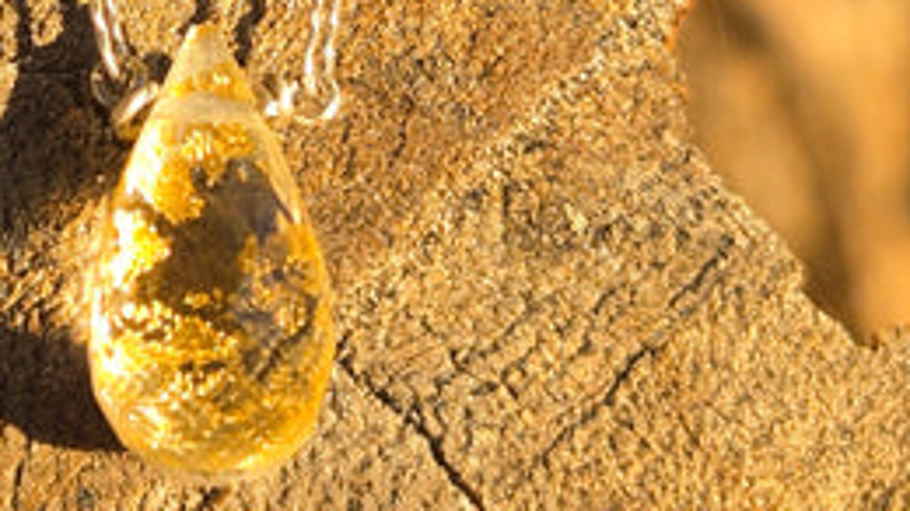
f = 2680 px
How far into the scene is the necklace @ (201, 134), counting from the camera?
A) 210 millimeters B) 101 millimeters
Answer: B
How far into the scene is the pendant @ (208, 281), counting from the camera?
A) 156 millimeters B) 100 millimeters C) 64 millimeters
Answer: B
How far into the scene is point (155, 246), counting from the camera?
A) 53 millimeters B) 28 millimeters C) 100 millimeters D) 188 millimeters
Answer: C
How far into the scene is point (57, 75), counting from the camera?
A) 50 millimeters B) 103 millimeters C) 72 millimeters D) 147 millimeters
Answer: B
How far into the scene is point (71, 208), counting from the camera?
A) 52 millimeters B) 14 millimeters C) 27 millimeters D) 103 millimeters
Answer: D
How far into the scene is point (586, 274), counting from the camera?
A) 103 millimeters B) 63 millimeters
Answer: A
